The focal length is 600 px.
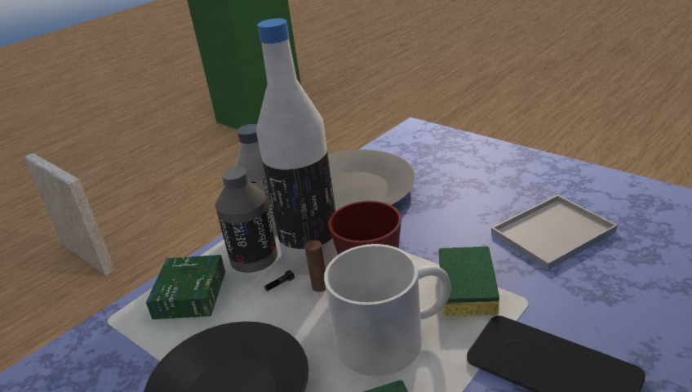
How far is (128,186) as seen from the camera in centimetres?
235.7

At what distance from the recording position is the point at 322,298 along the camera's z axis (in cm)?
69.9

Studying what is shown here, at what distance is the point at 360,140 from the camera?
2.48 metres

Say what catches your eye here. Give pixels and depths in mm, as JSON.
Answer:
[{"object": "cylinder", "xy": [316, 265], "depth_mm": 689}, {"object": "sponge", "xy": [470, 281], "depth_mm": 658}, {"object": "mug", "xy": [382, 323], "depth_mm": 557}, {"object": "bottle", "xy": [293, 154], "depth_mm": 651}]

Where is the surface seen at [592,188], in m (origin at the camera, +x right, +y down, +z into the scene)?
(0.343, -0.011, 0.836)

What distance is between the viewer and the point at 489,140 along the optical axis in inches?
38.94

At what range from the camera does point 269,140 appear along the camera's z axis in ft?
2.12

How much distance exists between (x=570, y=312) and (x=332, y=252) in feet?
0.92

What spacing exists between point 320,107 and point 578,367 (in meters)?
2.35

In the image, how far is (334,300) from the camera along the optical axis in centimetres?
56.3

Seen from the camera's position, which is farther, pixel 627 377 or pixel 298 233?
pixel 298 233

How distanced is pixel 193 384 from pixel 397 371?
205mm

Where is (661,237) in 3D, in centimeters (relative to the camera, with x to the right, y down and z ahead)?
(38.4, 5.0, 72.9)

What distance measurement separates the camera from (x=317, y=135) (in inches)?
25.90

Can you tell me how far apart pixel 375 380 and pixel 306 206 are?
0.21 metres

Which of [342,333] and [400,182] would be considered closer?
[342,333]

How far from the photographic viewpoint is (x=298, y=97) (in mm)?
641

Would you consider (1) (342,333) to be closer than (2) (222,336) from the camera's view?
Yes
